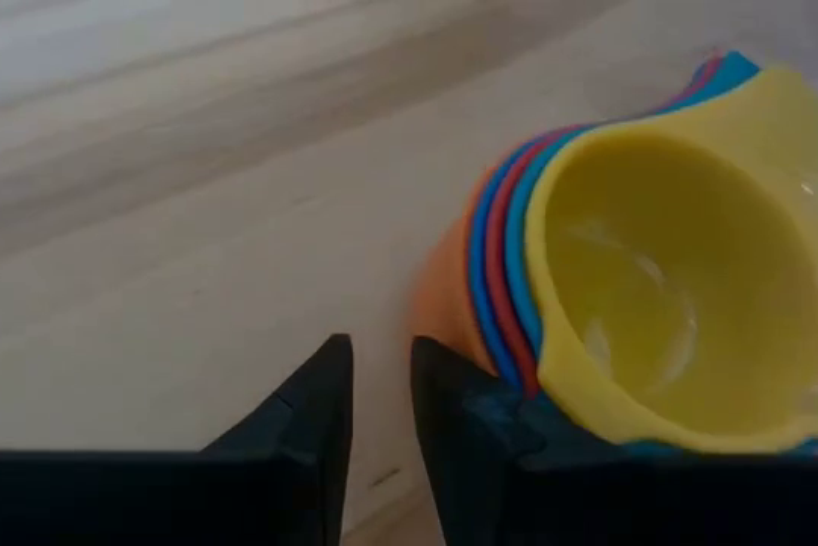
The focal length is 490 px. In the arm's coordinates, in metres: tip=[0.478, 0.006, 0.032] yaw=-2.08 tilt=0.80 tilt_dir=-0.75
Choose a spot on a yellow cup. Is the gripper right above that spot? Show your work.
Yellow cup: pixel (676, 217)
Spot straight below the gripper: (350, 394)
Gap right in the picture ≈ 0.066 m
Gap up in the picture ≈ 0.033 m
Picture right, in the arm's axes = (cos(yaw), sin(yaw)) = (cos(-2.08), sin(-2.08)) = (-0.487, -0.873)
Picture up, in the arm's axes = (-sin(yaw), cos(yaw)) = (0.873, -0.487)
Move = gap right × picture right + gap up × picture up = 0.066 × (-0.487, -0.873) + 0.033 × (0.873, -0.487) = (-0.003, -0.074) m
Target = tip + move = (0.478, 0.006) + (-0.003, -0.074) = (0.475, -0.068) m
Length of the move = √((-0.003)² + (-0.074)²) = 0.074 m
Lined up (within 0.02 m)? 0.074 ≥ 0.02, so no
